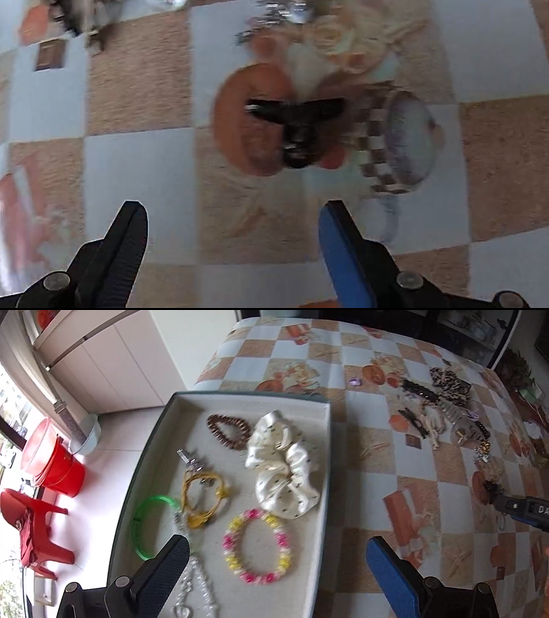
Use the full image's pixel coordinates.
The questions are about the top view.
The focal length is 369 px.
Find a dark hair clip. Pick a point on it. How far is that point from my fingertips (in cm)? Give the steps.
Where the fingertips would meet: pixel (234, 217), depth ≈ 12.9 cm
Dark hair clip: pixel (296, 122), depth ≈ 15.2 cm
Forward = object depth − fingertip depth = 15.2 − 12.9 = 2.3 cm
Right of the fingertips ≈ 2.6 cm
Down from the fingertips ≈ -3.4 cm
Straight-line distance = √(forward² + right² + down²) = √(2.3² + 2.6² + (-3.4)²) = 4.9 cm
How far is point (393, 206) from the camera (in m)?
0.150
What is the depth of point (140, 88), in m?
0.191
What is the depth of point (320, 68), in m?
0.170
